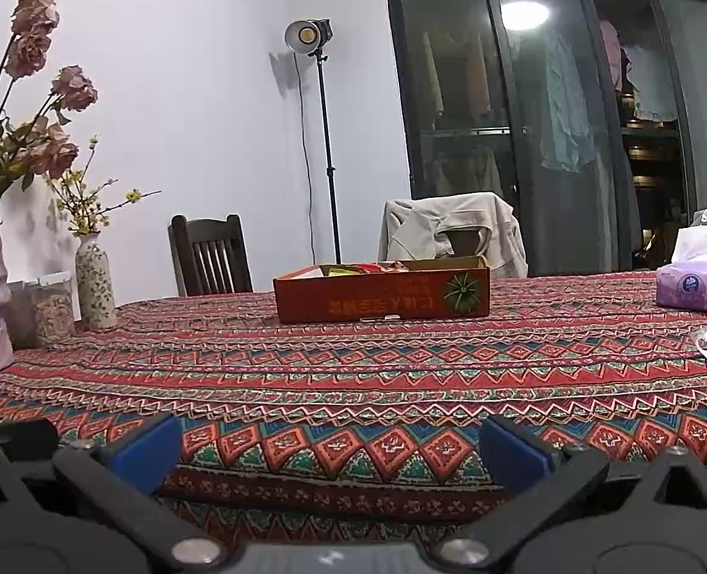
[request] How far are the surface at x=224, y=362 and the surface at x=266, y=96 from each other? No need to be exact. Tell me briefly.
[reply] About 177 centimetres.
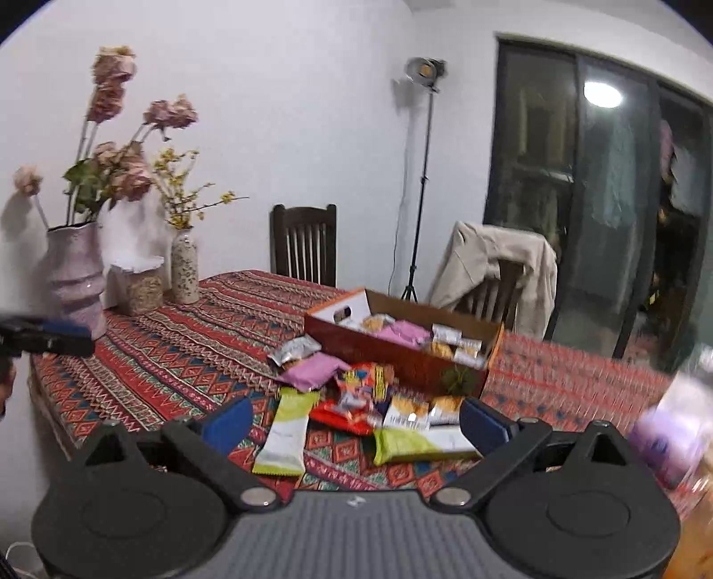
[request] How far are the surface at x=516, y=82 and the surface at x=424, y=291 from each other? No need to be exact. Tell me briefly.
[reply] About 163 centimetres.
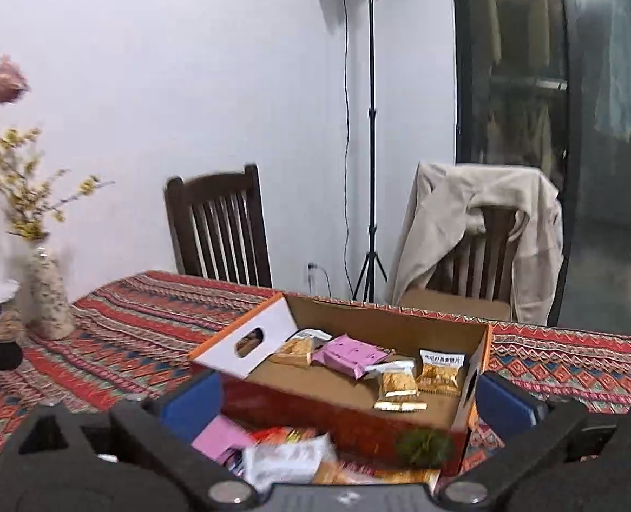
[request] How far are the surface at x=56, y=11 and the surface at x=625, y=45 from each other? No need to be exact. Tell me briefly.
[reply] About 258 centimetres.
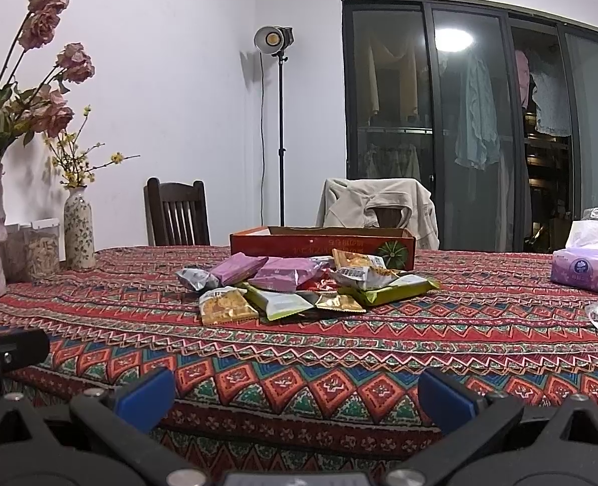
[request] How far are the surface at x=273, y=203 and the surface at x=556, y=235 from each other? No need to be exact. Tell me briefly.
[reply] About 251 centimetres.
